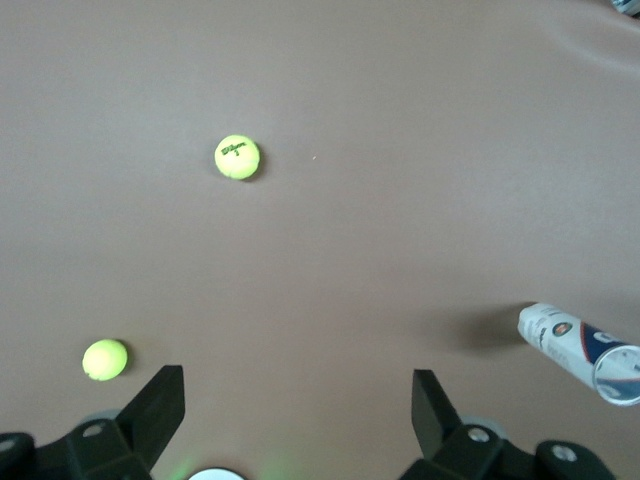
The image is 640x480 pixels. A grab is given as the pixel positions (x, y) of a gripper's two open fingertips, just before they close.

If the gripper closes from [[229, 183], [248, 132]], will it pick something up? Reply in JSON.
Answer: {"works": true}

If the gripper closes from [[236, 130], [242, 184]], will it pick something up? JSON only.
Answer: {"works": true}

